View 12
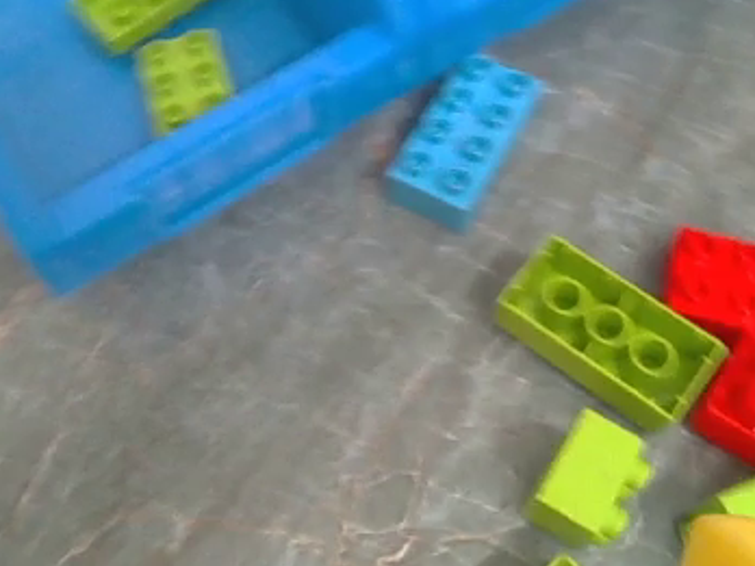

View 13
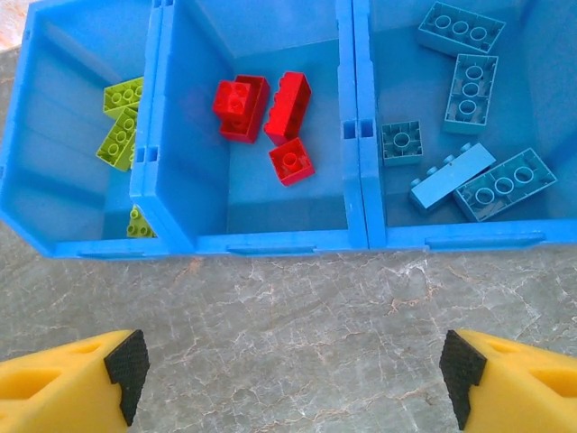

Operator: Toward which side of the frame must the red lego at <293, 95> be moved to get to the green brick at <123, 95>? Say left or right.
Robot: left
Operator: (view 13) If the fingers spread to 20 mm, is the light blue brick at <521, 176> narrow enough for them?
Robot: no
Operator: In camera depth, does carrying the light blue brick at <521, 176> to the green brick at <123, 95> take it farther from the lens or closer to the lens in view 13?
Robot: farther
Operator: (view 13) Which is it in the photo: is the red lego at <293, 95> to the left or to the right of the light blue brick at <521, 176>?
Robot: left
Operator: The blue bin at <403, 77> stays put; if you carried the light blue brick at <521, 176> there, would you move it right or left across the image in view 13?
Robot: left
